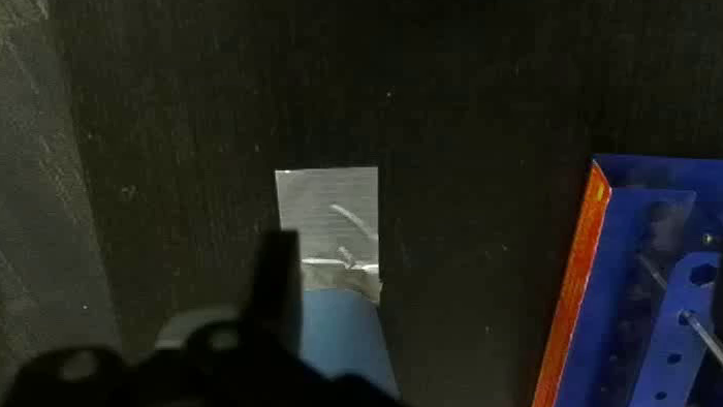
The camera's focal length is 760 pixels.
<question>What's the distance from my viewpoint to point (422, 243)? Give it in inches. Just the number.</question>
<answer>15.0</answer>
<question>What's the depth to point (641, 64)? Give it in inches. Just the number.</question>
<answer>13.3</answer>
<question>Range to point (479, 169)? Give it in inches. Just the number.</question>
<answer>14.2</answer>
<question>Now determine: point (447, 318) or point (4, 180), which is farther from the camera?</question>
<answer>point (4, 180)</answer>
